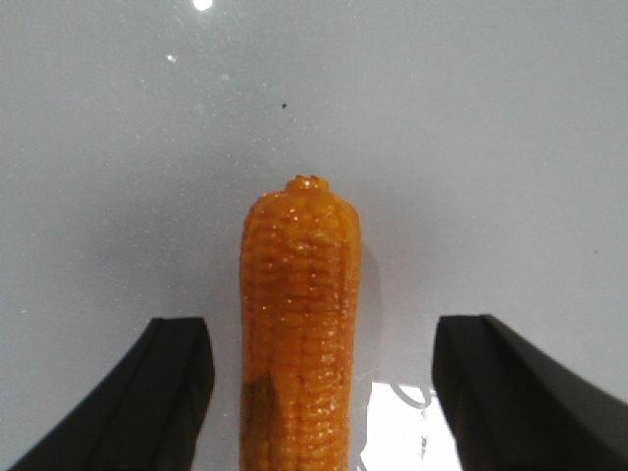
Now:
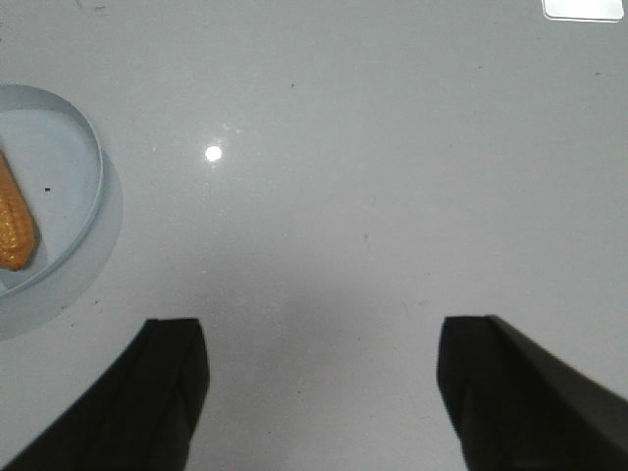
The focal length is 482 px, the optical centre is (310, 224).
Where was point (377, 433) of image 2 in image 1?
out of view
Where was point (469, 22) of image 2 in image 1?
out of view
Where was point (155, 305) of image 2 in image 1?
out of view
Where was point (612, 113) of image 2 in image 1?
out of view
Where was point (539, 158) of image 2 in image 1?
out of view
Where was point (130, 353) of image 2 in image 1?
on the gripper
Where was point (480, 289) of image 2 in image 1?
out of view
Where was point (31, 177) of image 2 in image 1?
out of view
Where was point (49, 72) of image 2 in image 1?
out of view
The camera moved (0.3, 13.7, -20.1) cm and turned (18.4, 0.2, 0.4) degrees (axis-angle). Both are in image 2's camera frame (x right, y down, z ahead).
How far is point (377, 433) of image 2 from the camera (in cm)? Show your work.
Match in image 1: out of view, so can't triangulate
Estimated depth ≈ 31.3 cm
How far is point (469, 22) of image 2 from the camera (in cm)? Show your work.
Match in image 1: out of view, so can't triangulate
Estimated depth ≈ 44.0 cm
